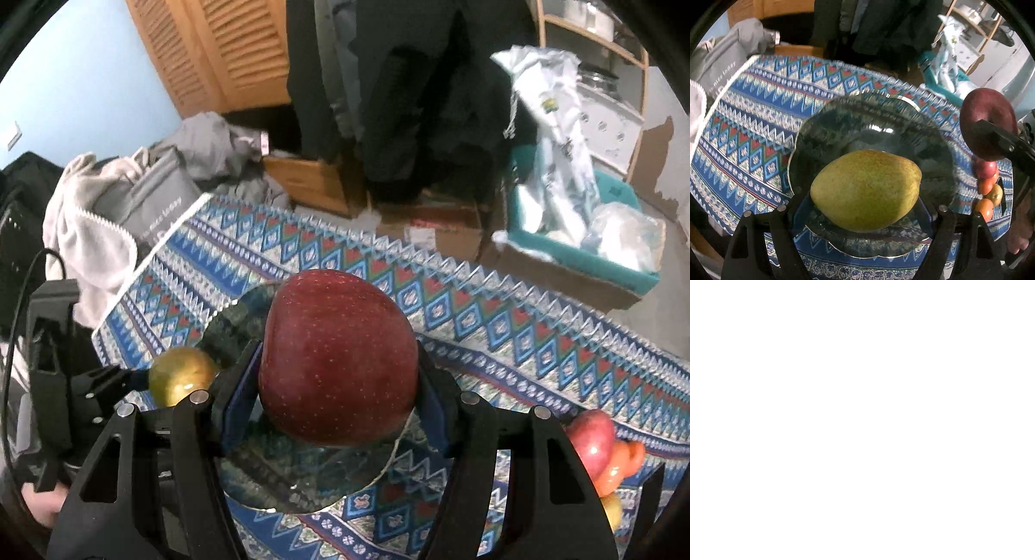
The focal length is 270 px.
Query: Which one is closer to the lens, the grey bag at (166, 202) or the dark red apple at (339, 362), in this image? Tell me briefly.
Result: Looks like the dark red apple.
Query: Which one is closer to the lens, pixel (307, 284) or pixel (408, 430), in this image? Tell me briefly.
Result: Looks like pixel (307, 284).
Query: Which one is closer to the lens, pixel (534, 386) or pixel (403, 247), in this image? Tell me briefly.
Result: Looks like pixel (534, 386).
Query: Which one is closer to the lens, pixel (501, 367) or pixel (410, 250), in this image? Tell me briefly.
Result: Looks like pixel (501, 367).
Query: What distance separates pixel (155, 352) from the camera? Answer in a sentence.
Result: I'd say 13.1 inches.
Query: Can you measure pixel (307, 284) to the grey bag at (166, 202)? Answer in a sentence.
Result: It's about 22.4 inches.
